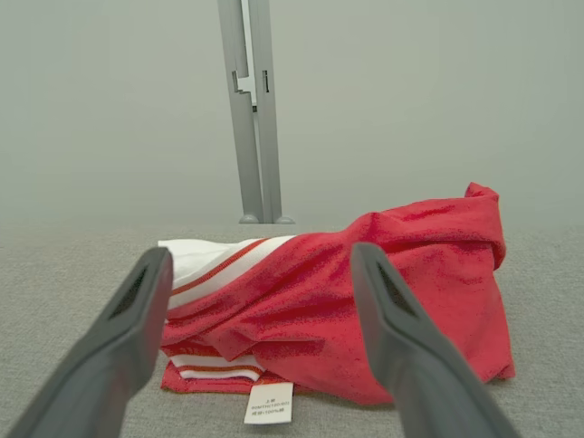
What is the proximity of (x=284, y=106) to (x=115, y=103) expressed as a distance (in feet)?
1.027

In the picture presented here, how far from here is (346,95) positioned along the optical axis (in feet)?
2.425

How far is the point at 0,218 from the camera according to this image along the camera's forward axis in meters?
0.920

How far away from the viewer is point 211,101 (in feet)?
2.540

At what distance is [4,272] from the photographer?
424 millimetres

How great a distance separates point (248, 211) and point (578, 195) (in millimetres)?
554

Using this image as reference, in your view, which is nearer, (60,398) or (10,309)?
(60,398)

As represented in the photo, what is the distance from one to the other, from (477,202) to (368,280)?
0.237 meters

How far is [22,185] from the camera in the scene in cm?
88.4

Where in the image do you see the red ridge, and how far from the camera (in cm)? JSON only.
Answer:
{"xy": [300, 299], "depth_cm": 25.9}

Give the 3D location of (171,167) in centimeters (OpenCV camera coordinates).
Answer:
(-22.8, -9.7, 83.3)

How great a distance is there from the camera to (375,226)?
11.50 inches

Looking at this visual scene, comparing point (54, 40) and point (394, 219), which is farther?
point (54, 40)

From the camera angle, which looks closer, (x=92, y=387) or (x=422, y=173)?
(x=92, y=387)

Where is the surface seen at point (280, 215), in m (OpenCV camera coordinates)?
(-0.022, -0.005, 0.837)

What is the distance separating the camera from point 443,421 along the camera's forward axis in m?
0.068

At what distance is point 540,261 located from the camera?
0.414 meters

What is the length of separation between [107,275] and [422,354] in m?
0.385
